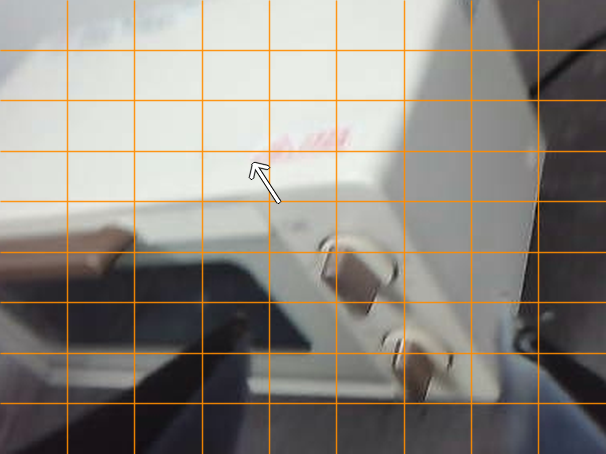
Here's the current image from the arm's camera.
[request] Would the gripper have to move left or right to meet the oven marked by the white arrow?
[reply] left
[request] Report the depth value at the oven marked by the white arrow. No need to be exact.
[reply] around 32 cm
